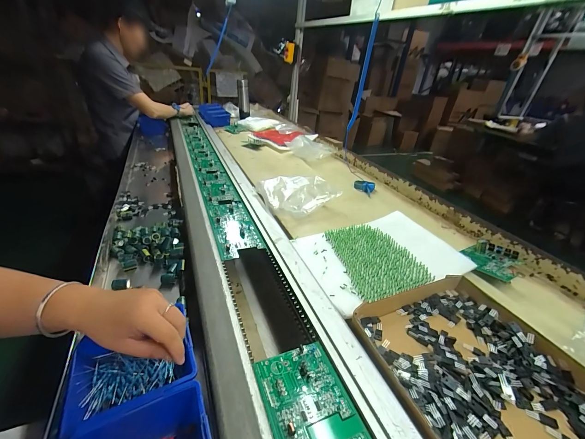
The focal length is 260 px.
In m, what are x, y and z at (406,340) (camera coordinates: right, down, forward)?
(0.165, 0.174, 0.375)

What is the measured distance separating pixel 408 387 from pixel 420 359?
0.053m

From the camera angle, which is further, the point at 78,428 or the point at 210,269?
the point at 210,269

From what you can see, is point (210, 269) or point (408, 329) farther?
point (210, 269)

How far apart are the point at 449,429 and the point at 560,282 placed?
395 millimetres

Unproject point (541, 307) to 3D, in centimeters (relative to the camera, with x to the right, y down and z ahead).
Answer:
(42.0, 14.9, 43.9)

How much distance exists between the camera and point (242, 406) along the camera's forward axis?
0.904 feet

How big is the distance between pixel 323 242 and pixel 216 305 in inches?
10.38

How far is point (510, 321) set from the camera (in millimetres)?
387

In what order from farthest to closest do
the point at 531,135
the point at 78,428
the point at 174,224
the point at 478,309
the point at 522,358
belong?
the point at 531,135 > the point at 174,224 > the point at 478,309 > the point at 522,358 > the point at 78,428

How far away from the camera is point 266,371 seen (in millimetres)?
319

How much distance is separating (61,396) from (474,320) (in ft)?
1.803

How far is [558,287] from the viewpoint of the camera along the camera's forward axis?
48.0 centimetres

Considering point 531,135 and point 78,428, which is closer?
point 78,428

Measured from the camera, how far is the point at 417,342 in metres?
0.373

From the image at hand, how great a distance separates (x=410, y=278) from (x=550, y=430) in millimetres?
233

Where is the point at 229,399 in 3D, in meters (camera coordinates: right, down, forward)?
(-0.068, 0.195, 0.281)

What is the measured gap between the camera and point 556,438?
28.2cm

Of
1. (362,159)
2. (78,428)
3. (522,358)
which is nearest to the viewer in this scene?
(78,428)

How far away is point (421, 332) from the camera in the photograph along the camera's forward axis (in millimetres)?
383

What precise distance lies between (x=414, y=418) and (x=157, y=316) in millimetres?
293

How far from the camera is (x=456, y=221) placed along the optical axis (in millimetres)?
639

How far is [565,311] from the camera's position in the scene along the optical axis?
43.1 centimetres
